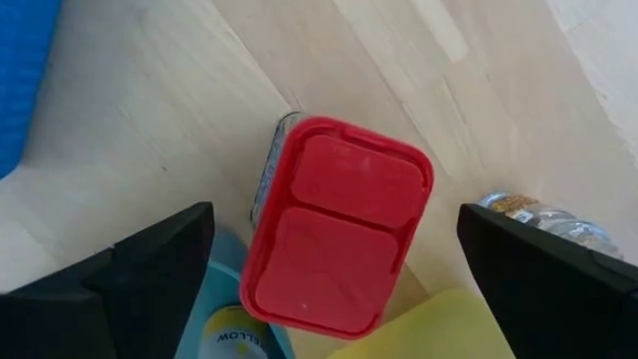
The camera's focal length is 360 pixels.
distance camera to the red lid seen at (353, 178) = 11 cm
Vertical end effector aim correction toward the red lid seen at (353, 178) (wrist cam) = up
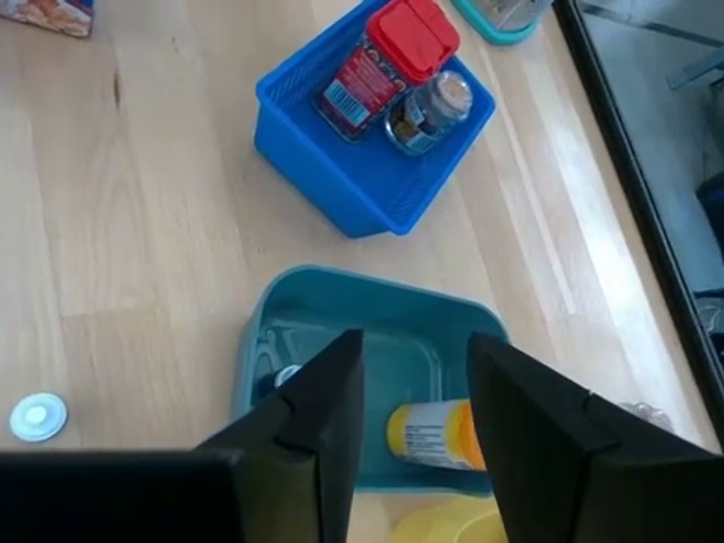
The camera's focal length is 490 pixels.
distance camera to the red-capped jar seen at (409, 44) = 28 cm
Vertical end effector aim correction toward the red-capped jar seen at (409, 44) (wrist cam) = up
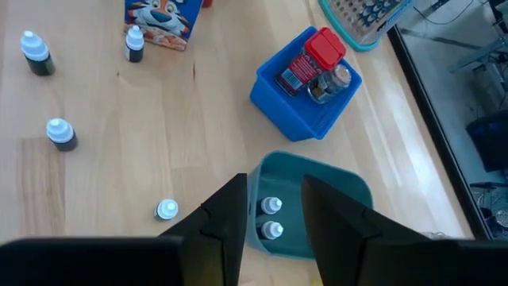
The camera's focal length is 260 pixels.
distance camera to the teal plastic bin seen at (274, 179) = 32 cm
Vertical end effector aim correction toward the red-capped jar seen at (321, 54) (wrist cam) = up
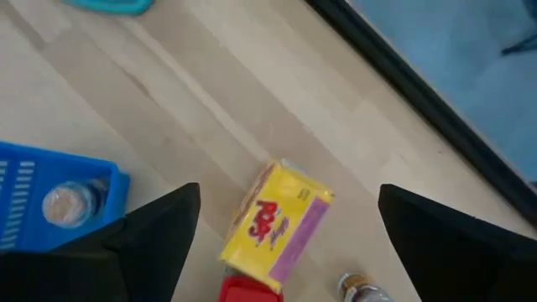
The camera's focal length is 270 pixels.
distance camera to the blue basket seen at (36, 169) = 26 cm
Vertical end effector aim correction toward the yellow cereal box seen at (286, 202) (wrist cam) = down
